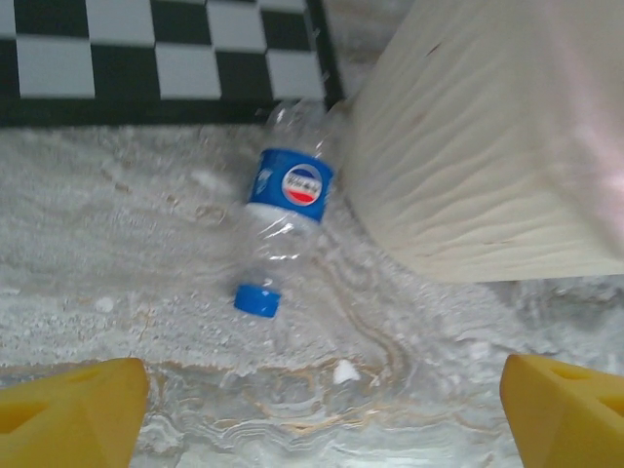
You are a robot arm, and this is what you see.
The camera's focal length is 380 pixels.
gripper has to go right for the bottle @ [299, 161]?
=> no
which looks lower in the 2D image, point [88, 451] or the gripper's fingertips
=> point [88, 451]
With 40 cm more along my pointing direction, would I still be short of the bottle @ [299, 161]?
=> no
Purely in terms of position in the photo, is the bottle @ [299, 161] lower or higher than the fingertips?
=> higher
